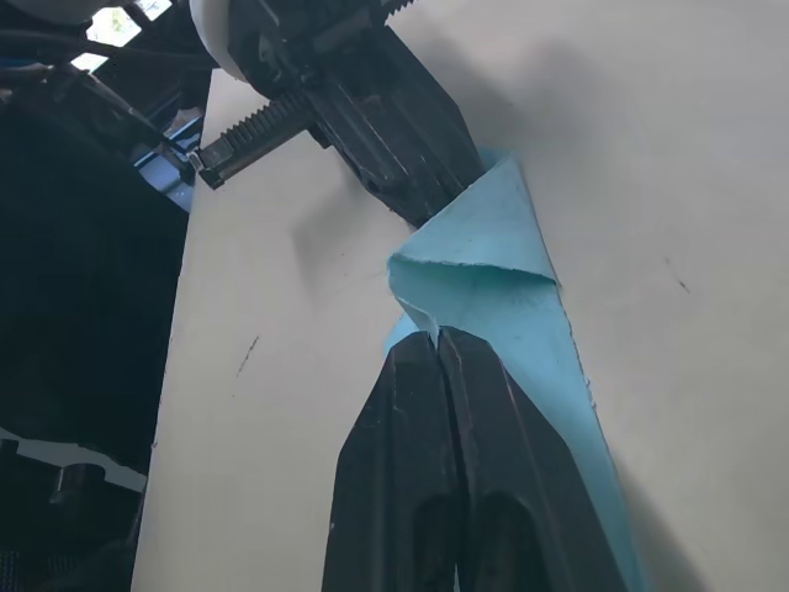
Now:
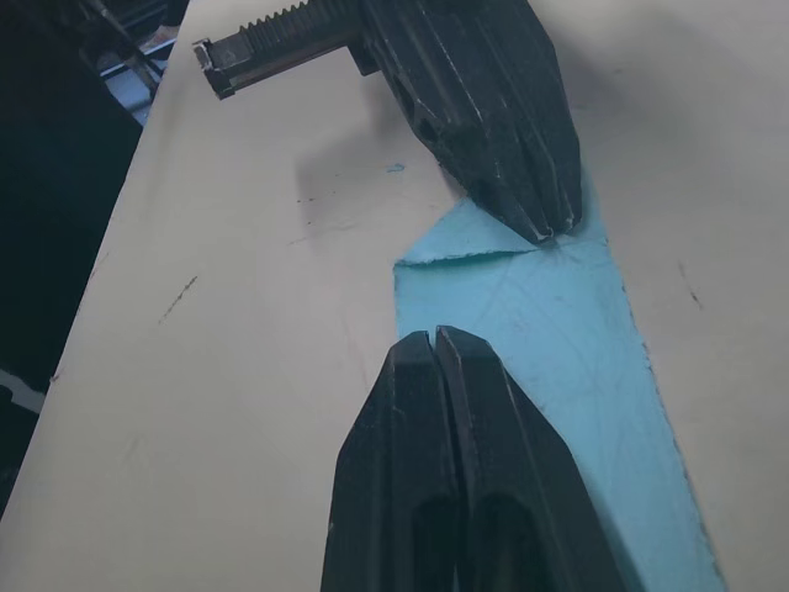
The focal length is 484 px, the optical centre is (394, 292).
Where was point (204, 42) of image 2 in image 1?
[195, 150]
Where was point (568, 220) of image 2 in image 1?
moved
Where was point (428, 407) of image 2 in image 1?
on the gripper
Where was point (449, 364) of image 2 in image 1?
on the gripper
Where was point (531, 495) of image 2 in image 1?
on the gripper
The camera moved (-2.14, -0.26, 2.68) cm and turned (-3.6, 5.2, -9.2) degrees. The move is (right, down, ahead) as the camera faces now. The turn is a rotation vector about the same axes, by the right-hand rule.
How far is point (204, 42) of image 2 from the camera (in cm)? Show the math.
Same point in image 1: (195, 150)
Lens distortion: small
With the camera's turn undone = (195, 150) rotated by (3.6, -5.2, 9.2) degrees = (166, 74)
Parallax in x = 166 - 204 = -38 px
Pixels from centre = 166 - 394 = -228 px
Depth = (focal length * move right - pixels from centre * move ahead) / parallax = (484 * (-2.14) - (-228) * 2.68) / (-38) = (-1035.76 - (-611.04)) / (-38) = -424.72 / (-38) = 11.2 cm
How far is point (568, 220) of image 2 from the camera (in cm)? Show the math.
Same point in image 1: it moved, so can't triangulate
Depth by eye ~ 10.4 cm
